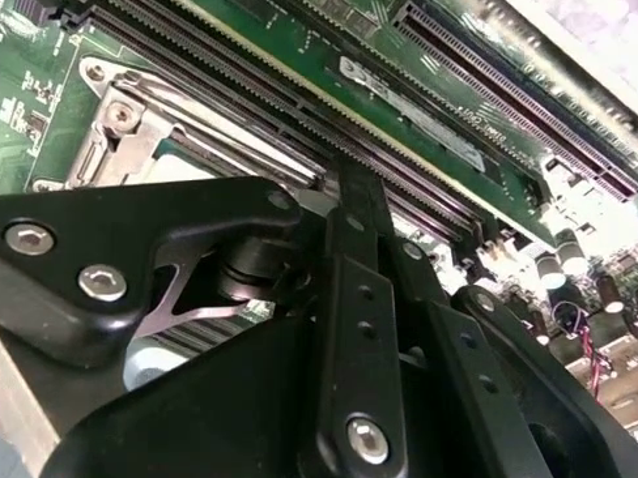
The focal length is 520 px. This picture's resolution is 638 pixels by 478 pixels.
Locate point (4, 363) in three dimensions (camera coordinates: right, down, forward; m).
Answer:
(-0.042, 0.017, 0.069)

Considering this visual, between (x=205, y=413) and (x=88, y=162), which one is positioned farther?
(x=88, y=162)

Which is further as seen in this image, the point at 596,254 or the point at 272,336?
the point at 596,254

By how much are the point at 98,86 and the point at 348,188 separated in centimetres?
8.0

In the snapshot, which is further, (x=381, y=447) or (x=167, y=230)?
(x=167, y=230)

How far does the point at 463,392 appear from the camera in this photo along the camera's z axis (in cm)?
7.9

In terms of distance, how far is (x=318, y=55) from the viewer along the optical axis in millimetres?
120

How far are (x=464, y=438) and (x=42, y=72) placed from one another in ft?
0.491

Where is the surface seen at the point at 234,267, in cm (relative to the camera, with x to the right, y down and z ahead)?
(-1.8, 0.6, 10.8)

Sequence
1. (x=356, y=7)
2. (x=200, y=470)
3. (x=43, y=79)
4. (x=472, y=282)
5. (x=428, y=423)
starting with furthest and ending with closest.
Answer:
(x=472, y=282) > (x=43, y=79) > (x=356, y=7) > (x=428, y=423) > (x=200, y=470)

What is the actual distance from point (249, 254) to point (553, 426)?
65mm

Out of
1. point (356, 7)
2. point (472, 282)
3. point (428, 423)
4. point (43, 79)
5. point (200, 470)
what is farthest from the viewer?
point (472, 282)

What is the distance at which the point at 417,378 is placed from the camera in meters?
0.088

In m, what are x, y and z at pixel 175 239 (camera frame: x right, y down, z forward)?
(-0.024, 0.000, 0.088)

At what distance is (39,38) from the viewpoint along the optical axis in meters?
0.143

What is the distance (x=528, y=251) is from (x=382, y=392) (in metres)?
0.103

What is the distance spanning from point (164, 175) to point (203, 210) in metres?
0.073

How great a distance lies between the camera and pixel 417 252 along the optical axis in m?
0.125

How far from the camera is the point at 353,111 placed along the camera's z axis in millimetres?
114

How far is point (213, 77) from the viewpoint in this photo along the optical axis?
14.2 centimetres

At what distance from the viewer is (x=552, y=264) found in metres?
0.178

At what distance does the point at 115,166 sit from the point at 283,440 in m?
0.125

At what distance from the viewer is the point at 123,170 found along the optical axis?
0.164m
